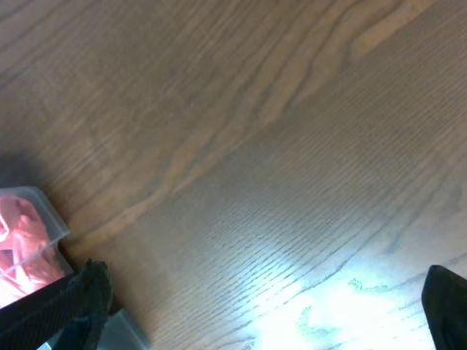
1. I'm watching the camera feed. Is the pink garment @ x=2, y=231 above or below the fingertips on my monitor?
The pink garment @ x=2, y=231 appears above the fingertips in the photo.
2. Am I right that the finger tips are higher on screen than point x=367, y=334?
Yes.
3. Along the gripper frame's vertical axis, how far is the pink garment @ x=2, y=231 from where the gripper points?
You'd move 92 millimeters down.
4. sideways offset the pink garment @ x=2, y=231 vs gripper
Probably 237 millimeters left.
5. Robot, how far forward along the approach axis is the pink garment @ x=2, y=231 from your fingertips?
The pink garment @ x=2, y=231: 159 millimeters.
